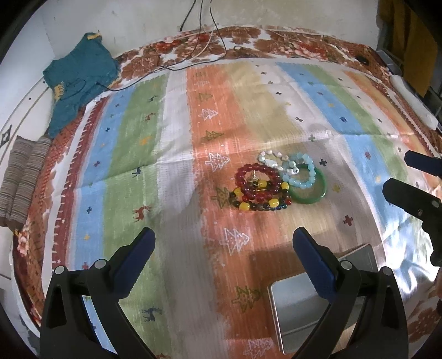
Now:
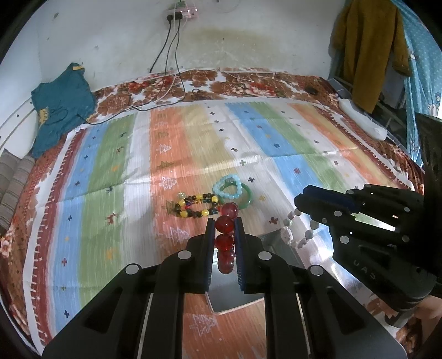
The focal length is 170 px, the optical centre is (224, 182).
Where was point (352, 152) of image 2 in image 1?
[410, 138]
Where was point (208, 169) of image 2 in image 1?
[270, 144]
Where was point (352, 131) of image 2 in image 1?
[406, 112]
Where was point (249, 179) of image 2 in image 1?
[321, 161]
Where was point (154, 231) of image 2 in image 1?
[202, 235]
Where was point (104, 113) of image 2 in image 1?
[129, 77]
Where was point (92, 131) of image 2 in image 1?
[115, 98]
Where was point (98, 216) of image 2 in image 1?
[123, 207]
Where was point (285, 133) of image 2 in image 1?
[349, 105]
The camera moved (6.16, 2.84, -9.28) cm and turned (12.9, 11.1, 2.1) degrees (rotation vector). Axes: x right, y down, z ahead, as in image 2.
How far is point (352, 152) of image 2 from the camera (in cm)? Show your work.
In image 1: (410, 138)
Lens distortion: too large to triangulate
Depth ~ 54.9 cm
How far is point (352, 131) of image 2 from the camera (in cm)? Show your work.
In image 1: (406, 112)
Lens distortion: too large to triangulate
Depth ~ 69.4 cm
